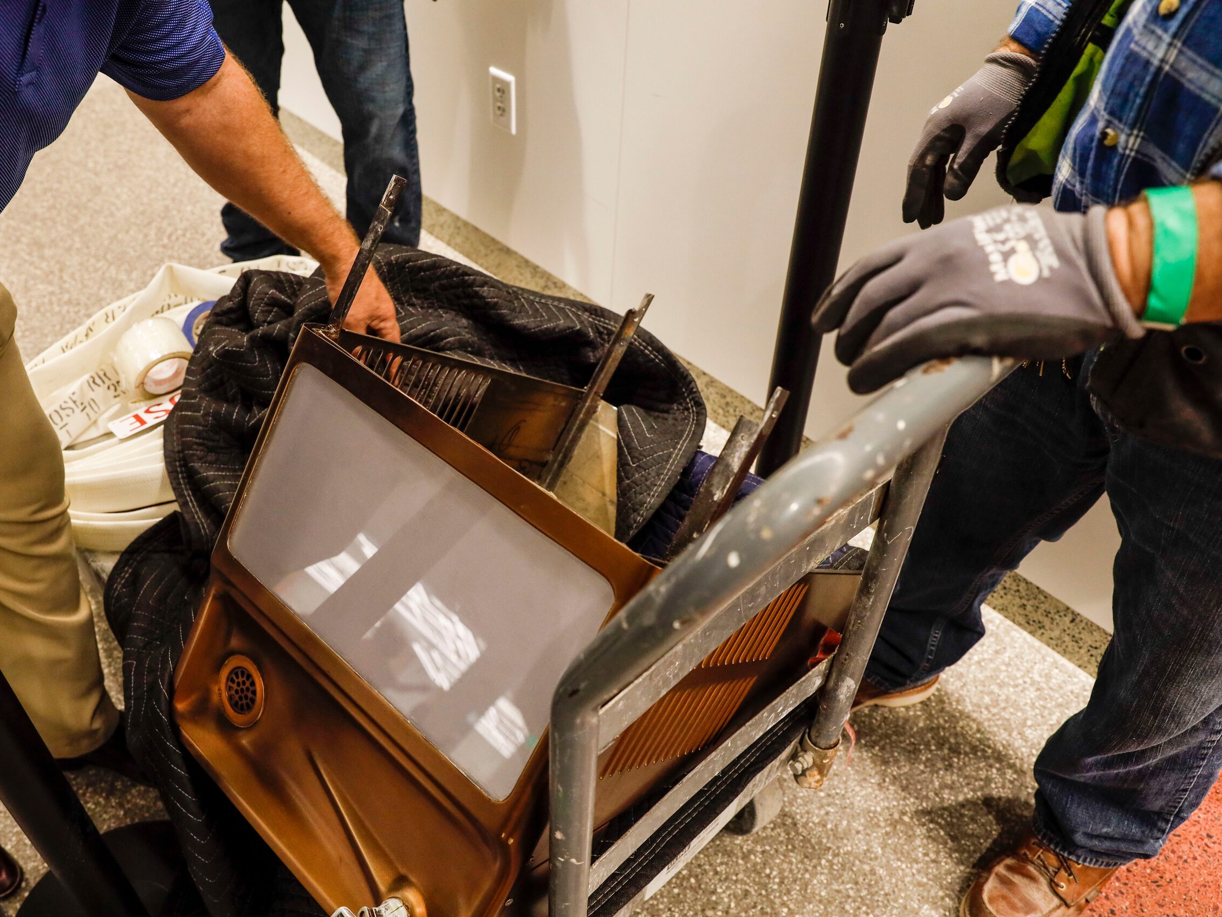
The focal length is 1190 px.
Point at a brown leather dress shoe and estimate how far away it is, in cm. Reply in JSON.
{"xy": [1029, 897], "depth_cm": 144.3}
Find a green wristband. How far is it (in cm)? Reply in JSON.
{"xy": [1171, 255], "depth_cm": 79.0}
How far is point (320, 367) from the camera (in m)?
1.136
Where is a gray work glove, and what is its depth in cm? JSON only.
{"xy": [977, 294], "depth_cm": 78.8}
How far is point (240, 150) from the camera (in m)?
1.345
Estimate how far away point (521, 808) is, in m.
0.994
